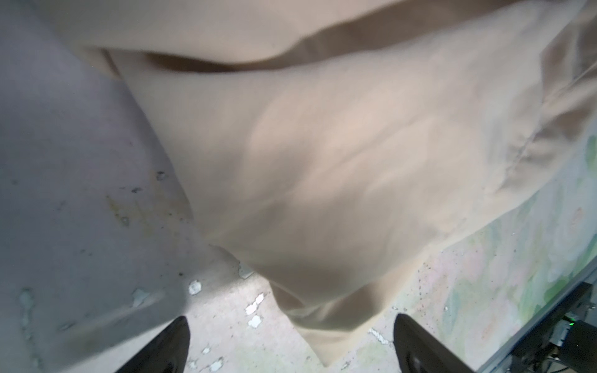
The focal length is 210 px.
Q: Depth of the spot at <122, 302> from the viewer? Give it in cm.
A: 9.3 cm.
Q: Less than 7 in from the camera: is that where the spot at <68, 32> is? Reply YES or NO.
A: YES.
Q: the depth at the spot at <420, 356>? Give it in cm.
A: 7.4 cm.
